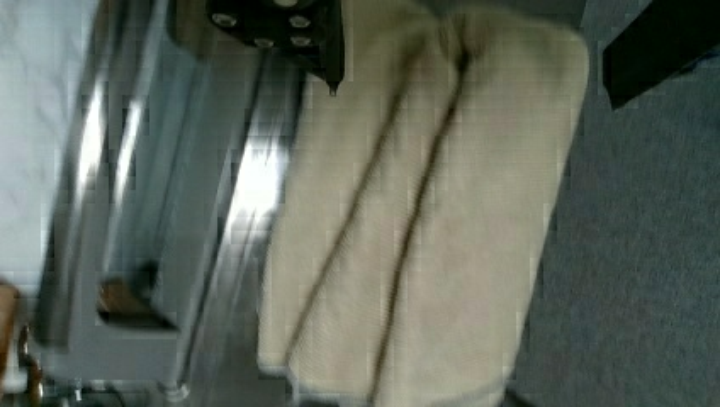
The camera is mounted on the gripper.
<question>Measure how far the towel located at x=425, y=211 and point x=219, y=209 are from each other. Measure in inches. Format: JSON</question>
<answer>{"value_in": 3.6}</answer>
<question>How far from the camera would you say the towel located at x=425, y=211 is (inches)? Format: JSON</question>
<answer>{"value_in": 8.2}</answer>
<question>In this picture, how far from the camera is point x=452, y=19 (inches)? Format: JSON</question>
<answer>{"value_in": 7.9}</answer>
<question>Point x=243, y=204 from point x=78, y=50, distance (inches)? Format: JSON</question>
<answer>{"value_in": 8.7}</answer>
